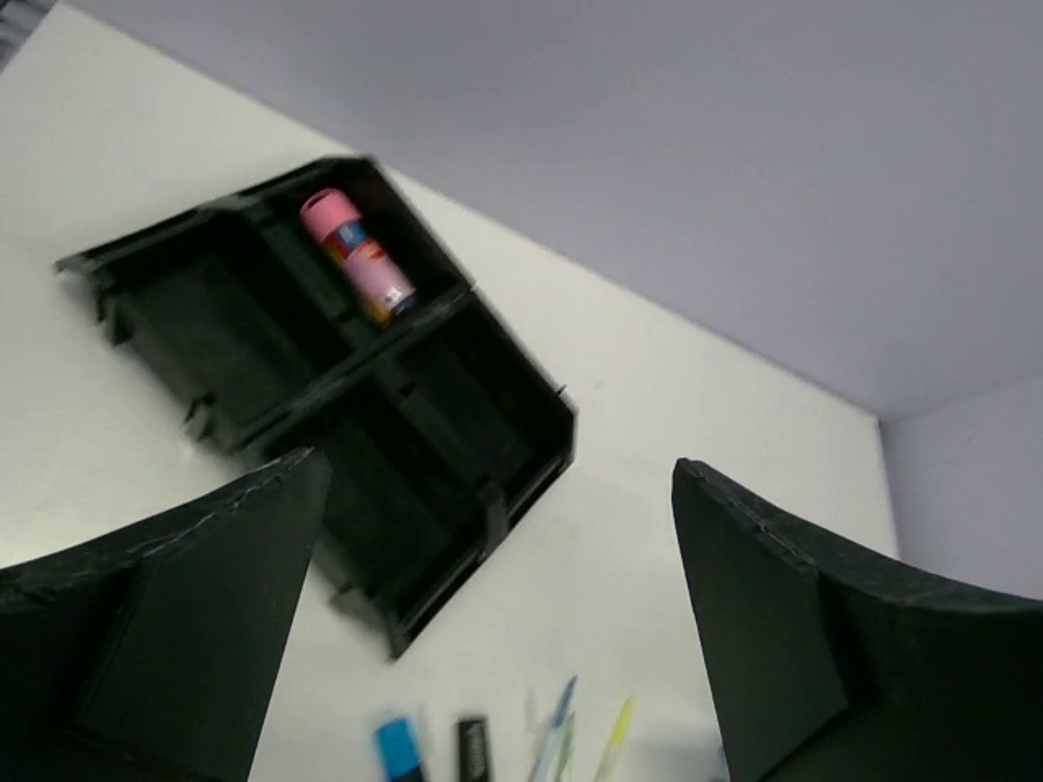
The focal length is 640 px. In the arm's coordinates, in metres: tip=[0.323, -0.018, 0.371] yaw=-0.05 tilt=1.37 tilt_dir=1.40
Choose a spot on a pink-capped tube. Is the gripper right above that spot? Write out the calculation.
Pink-capped tube: pixel (331, 219)
Going straight down, the gripper lands at: (232, 620)
Gap right in the image ≈ 0.009 m
Gap up in the image ≈ 0.317 m
Image right, in the arm's axes = (cos(yaw), sin(yaw)) = (cos(-0.05), sin(-0.05)) = (0.999, -0.050)
Image up, in the arm's axes = (-sin(yaw), cos(yaw)) = (0.050, 0.999)
Move = gap right × image right + gap up × image up = 0.009 × (0.999, -0.050) + 0.317 × (0.050, 0.999) = (0.025, 0.316) m
New position = tip + move = (0.323, -0.018) + (0.025, 0.316) = (0.348, 0.298) m
Length of the move = √(0.025² + 0.316²) = 0.317 m
Lined up (within 0.02 m)? 0.317 ≥ 0.02, so no
